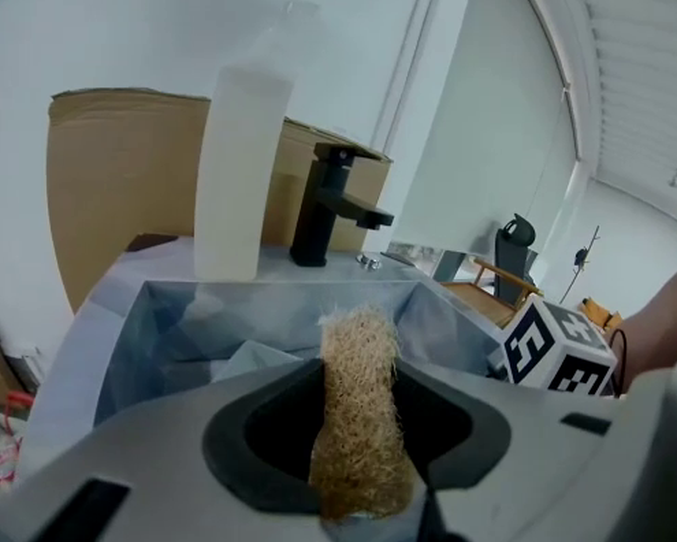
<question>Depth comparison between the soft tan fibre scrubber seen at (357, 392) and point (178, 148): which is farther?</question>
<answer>point (178, 148)</answer>
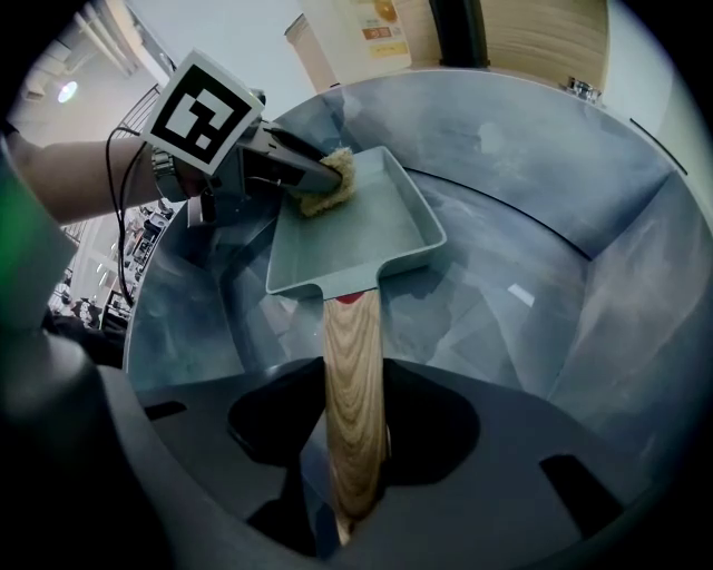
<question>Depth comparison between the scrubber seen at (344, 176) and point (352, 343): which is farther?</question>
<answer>scrubber seen at (344, 176)</answer>
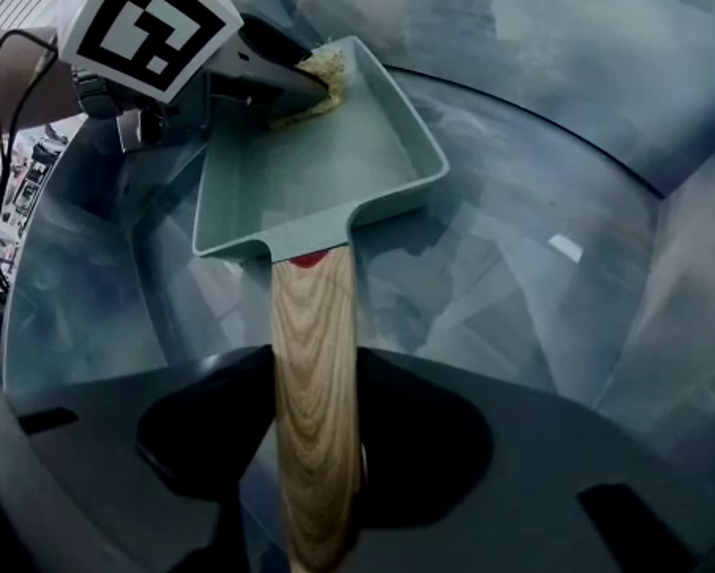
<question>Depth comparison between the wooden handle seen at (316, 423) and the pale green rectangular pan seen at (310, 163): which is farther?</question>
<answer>pale green rectangular pan</answer>
